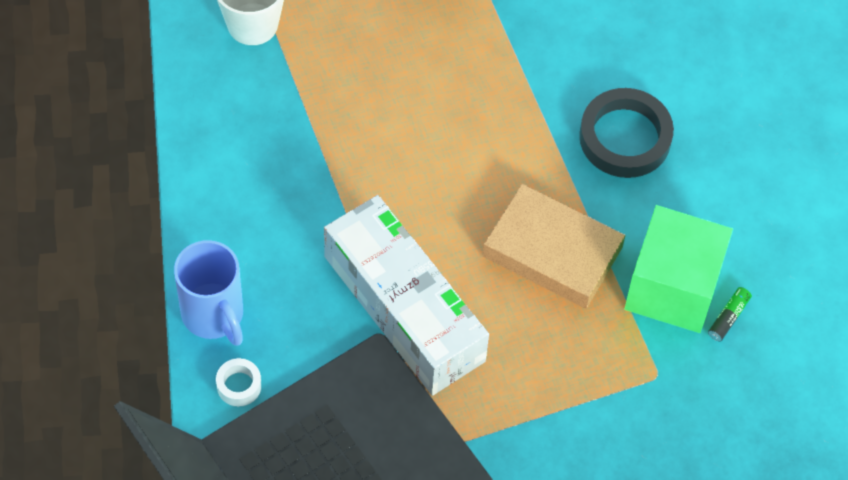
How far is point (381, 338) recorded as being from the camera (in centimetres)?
238.0

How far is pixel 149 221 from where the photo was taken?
3.460 meters

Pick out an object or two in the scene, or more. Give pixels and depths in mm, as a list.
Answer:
- box (405,294): 2339 mm

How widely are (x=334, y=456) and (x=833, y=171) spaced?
2.191ft

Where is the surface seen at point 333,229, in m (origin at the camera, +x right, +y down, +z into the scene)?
(-0.098, -0.011, 2.373)

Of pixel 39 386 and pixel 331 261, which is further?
pixel 39 386

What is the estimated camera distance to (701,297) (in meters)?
2.335

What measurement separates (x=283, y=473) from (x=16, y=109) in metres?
1.421

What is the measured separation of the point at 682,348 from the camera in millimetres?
2399

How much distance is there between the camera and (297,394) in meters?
2.347

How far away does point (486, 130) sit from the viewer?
2.520m

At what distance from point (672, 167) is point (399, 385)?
418 mm

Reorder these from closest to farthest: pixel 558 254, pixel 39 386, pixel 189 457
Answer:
pixel 189 457 < pixel 558 254 < pixel 39 386

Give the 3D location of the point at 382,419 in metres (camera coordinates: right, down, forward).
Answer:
(-0.044, 0.190, 2.336)

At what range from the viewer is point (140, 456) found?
3.274 meters

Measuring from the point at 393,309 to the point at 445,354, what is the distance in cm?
7.5

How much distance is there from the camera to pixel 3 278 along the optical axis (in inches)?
134.08

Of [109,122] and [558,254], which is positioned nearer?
[558,254]
